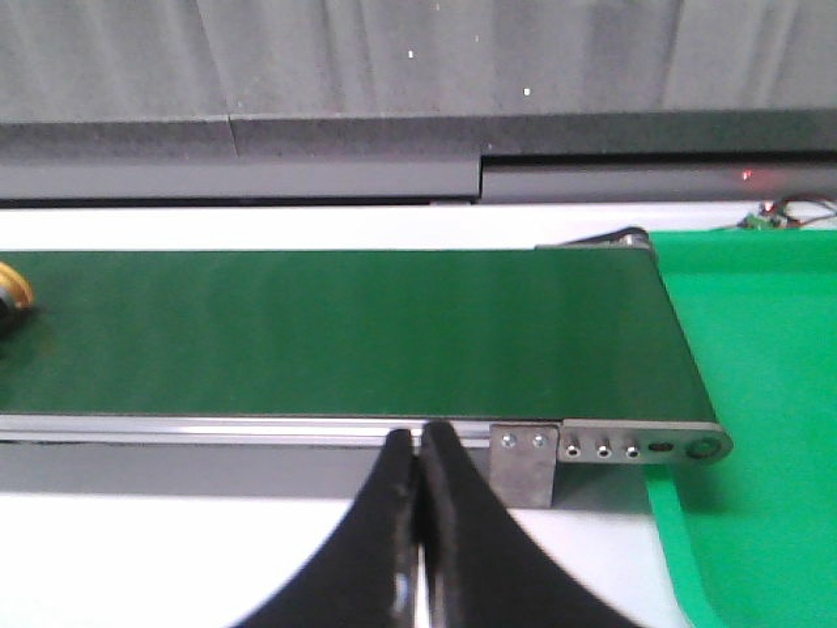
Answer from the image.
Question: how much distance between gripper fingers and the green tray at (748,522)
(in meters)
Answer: It measures 0.295 meters.

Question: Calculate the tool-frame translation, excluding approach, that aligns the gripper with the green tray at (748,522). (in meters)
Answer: Go 0.171 meters right and 0.158 meters down.

